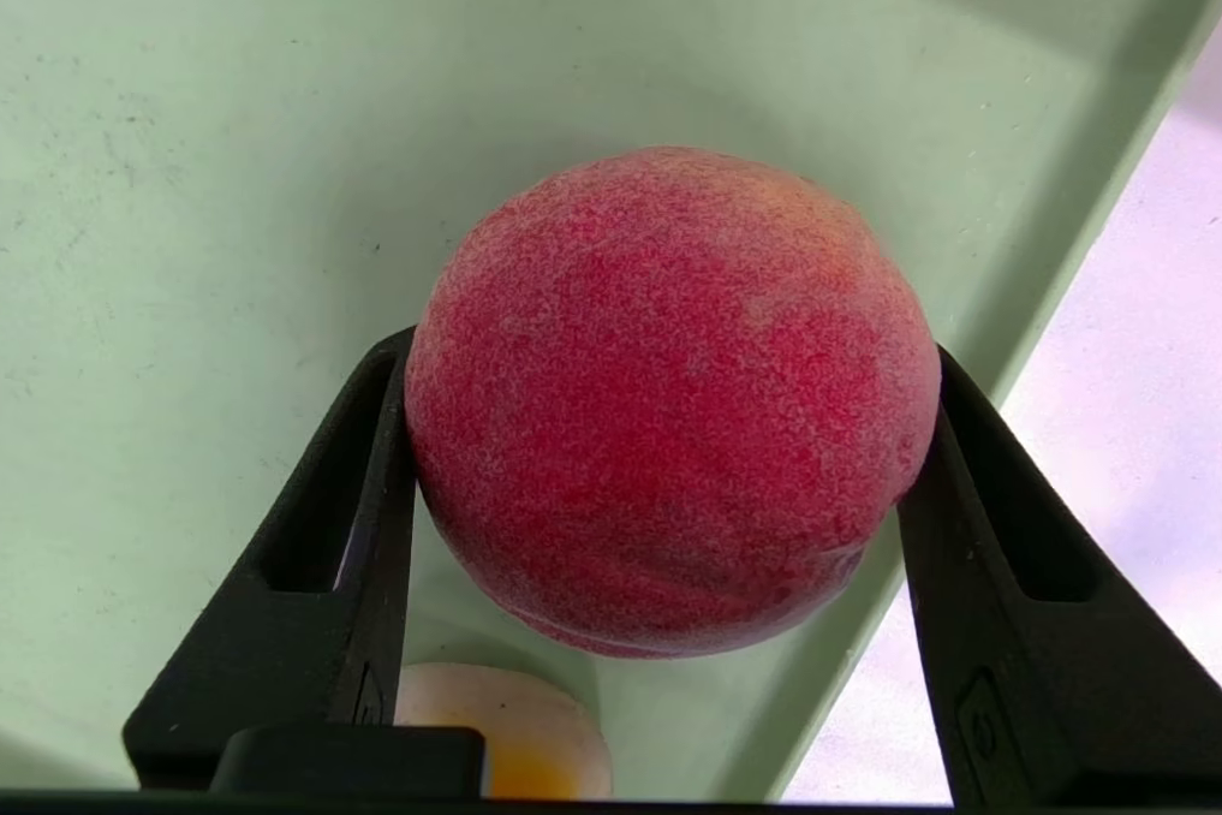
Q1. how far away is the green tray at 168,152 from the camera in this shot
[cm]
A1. 15.1 centimetres

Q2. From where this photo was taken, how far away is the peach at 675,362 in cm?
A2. 8.3 centimetres

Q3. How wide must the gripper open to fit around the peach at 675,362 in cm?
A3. 6.0 centimetres

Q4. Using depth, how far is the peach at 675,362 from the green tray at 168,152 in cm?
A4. 12.1 centimetres

